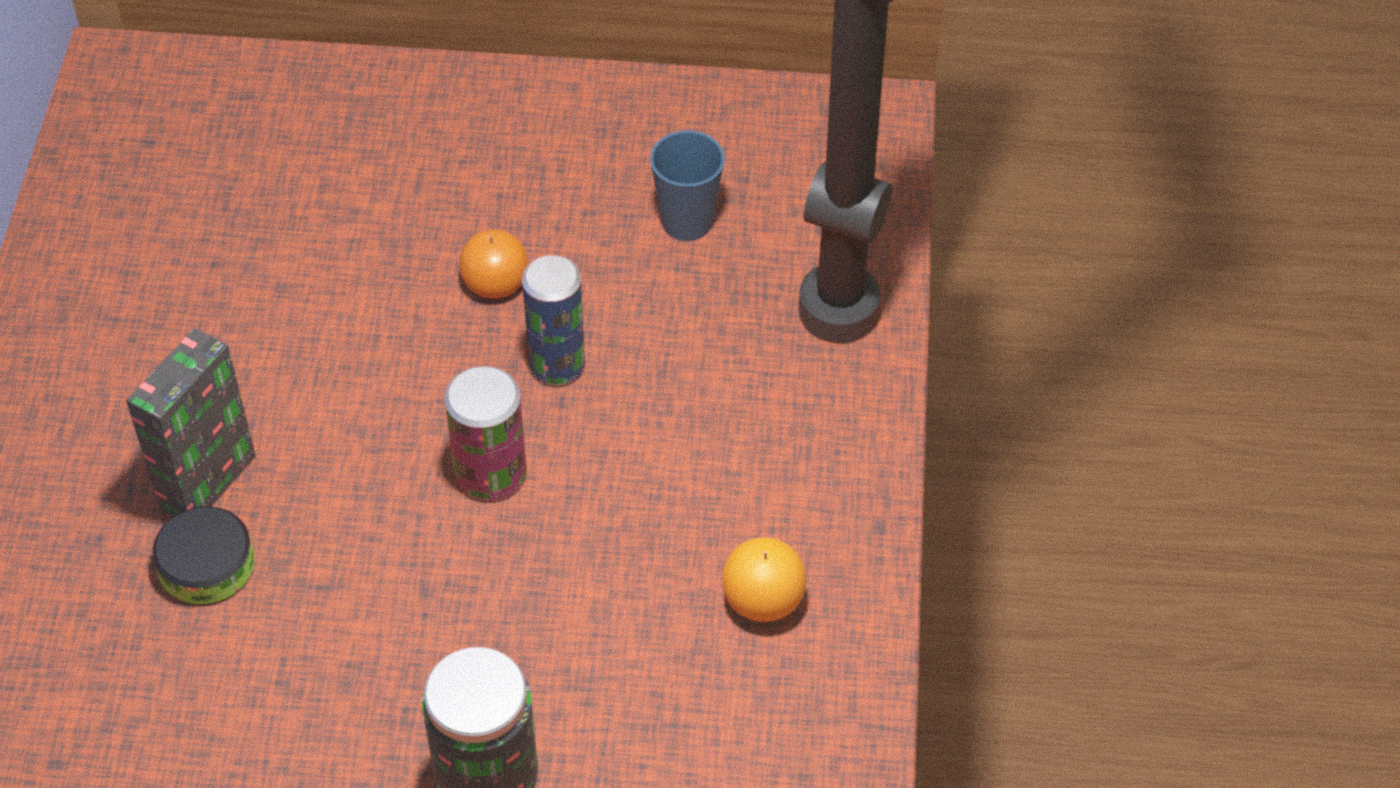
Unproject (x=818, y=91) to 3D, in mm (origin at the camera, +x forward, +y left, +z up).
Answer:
(2458, -122, 312)

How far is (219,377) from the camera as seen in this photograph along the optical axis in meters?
2.057

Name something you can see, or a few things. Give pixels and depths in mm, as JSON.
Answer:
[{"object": "cup", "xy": [687, 182], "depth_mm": 2342}, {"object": "can", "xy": [486, 433], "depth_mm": 2065}]

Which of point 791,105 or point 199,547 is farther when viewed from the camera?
point 791,105

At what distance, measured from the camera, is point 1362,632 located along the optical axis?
9.791ft

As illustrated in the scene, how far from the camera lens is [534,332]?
217.1 centimetres

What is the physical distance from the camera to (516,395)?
2074mm

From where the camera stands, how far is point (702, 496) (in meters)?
2.158

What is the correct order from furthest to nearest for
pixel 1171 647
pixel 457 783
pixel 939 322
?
pixel 939 322 > pixel 1171 647 > pixel 457 783

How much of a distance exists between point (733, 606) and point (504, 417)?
25.6 centimetres

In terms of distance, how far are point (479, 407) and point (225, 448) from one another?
241mm

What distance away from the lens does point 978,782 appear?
9.371ft

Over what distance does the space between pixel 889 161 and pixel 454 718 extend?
0.821m

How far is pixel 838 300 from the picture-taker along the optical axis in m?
2.235

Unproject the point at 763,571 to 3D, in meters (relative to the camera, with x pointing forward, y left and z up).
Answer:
(2.033, -0.054, -0.151)

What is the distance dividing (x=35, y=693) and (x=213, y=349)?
330mm

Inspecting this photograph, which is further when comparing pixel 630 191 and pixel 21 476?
pixel 630 191

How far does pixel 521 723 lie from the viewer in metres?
1.883
